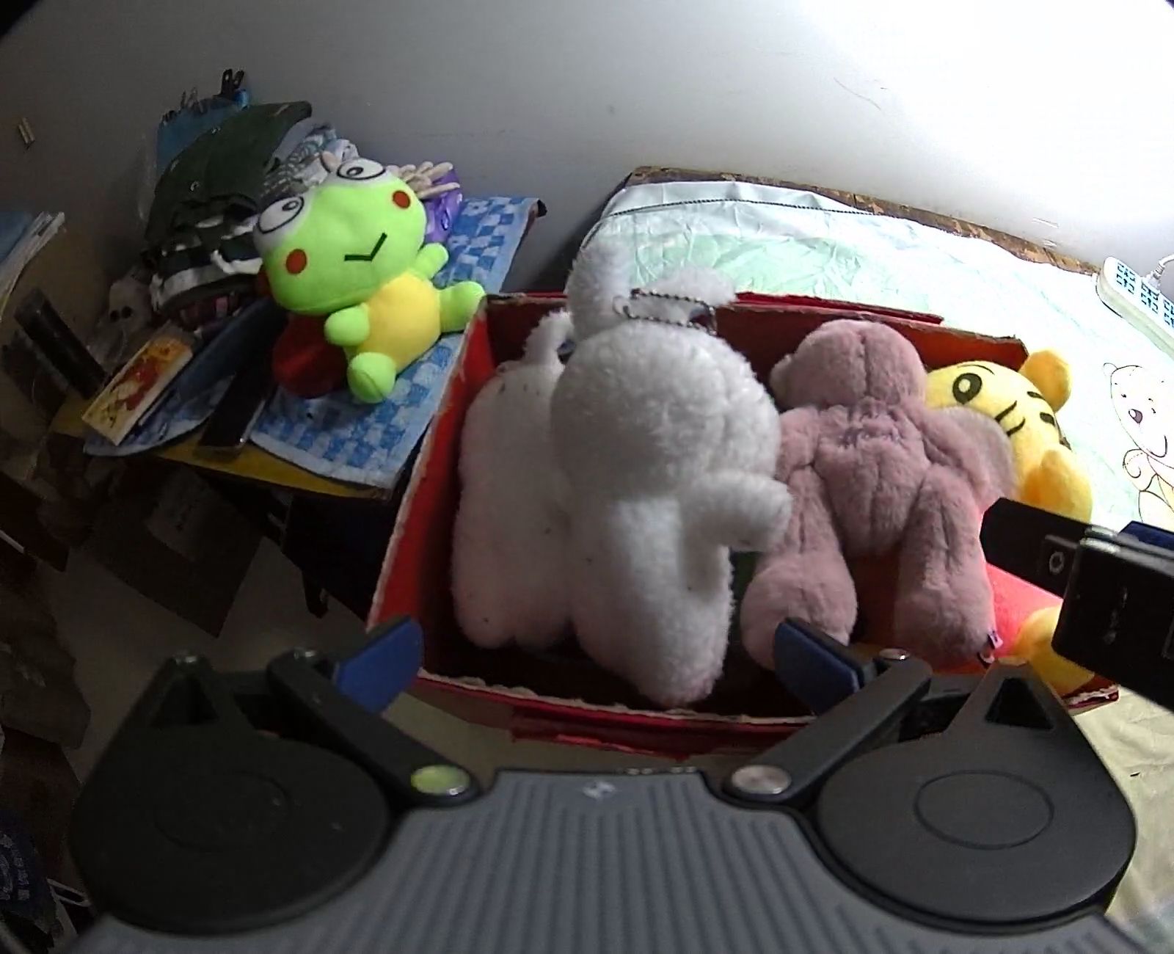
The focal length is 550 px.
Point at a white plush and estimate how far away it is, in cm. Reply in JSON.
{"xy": [511, 514], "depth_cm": 21.0}
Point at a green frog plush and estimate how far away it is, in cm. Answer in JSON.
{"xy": [344, 253], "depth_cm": 34.4}
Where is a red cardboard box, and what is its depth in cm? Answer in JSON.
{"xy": [413, 581], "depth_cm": 20.4}
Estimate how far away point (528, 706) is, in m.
0.162
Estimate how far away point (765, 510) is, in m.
0.149
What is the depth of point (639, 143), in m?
0.570
